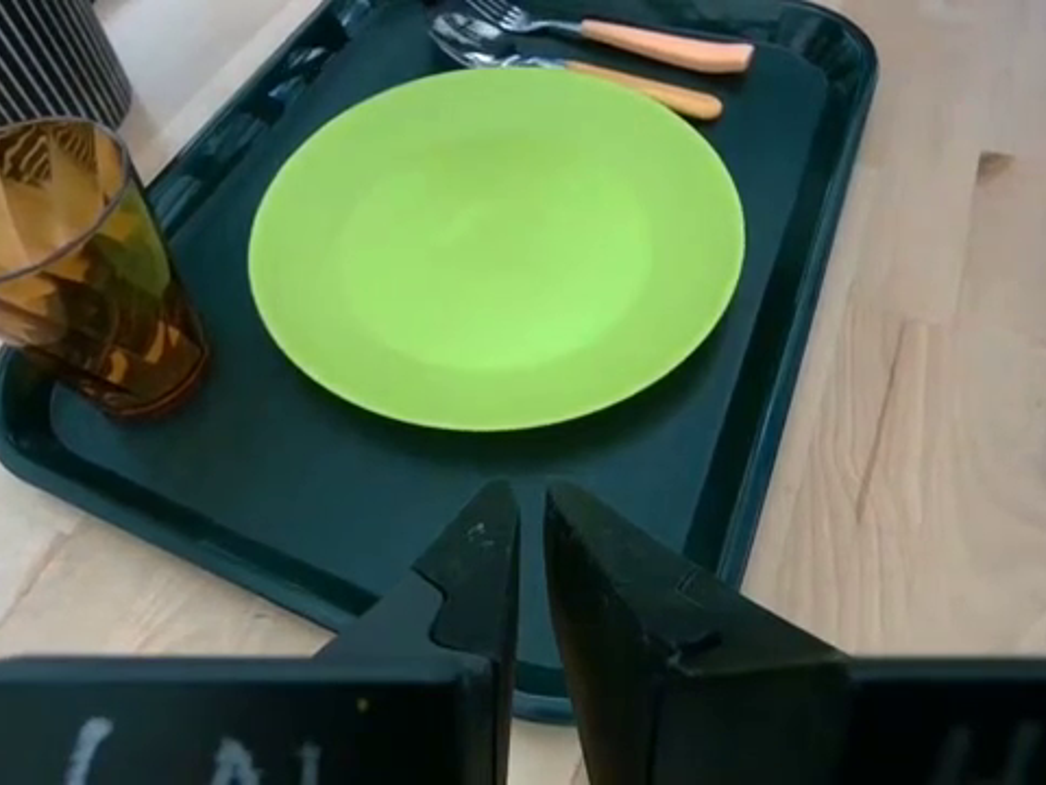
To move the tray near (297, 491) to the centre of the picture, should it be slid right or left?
right
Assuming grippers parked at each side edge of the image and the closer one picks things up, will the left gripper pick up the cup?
yes
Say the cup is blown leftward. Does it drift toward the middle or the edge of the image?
the edge
